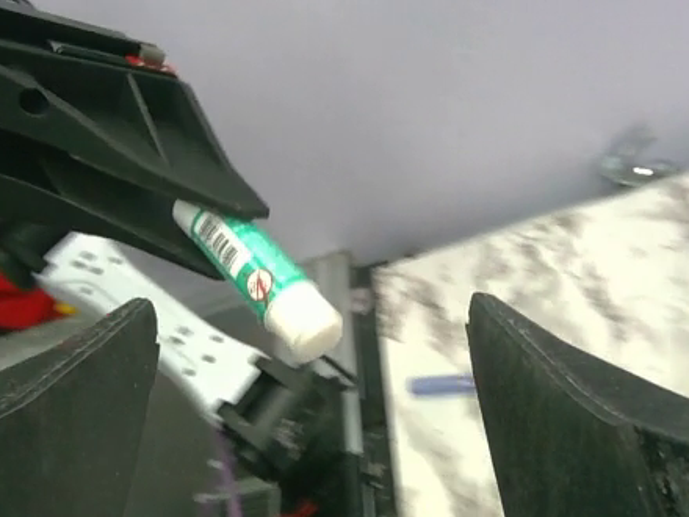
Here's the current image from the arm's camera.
i need the depth for the spot at (61,44)
[m]
0.21 metres
Find the distance between the spot at (215,93) and the camera. [m]
0.63 metres
From the camera, how far is the spot at (268,168), in m?
0.70 metres
How much distance separates the camera from the spot at (624,441), in m?
0.07 metres
What's the range from the camera to the spot at (251,483), in m?
0.60 metres
Compute the depth of the spot at (293,498) in camera coordinates. [m]
0.57 metres
Tell me how far into the scene the spot at (420,453) sits, measured from the camera. [m]
0.56 metres
